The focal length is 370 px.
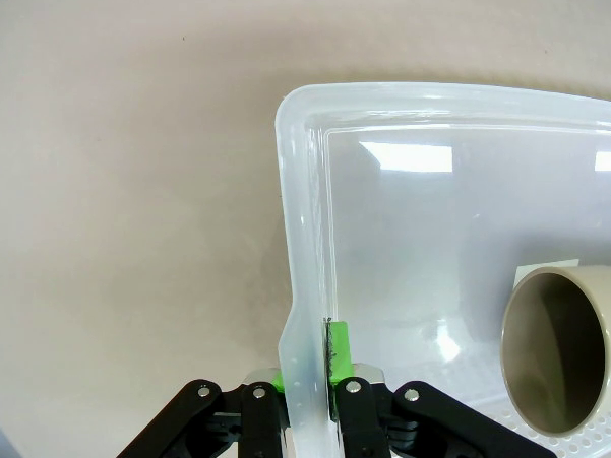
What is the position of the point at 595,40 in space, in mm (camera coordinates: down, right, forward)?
(-105, 159, 138)

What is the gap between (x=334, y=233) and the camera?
0.552 ft

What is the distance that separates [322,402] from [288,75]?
5.26 inches

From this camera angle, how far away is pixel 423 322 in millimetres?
184

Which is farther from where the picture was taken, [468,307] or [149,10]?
[468,307]

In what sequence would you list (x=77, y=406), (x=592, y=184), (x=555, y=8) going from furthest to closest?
(x=77, y=406) > (x=592, y=184) > (x=555, y=8)

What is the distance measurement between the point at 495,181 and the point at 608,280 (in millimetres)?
73

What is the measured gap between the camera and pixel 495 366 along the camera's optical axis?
0.20 m

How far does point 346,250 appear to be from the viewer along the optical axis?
0.17 meters

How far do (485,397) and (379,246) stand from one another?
5.29 inches

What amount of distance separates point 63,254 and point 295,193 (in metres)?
0.16

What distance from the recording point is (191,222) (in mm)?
181

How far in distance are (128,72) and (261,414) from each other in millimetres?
160

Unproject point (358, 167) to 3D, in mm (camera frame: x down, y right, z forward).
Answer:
(-27, 23, 157)

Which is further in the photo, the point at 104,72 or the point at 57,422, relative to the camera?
the point at 57,422

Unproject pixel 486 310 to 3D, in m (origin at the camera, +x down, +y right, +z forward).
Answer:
(0.044, 0.099, 0.182)

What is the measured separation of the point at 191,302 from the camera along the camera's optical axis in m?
0.20

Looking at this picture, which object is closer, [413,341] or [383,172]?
[383,172]

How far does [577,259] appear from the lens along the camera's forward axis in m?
0.17

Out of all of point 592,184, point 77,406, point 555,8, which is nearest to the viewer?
point 555,8

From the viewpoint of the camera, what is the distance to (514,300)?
17.2 cm

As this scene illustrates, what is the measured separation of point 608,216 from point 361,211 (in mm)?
152

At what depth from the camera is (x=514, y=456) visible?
6.4 centimetres
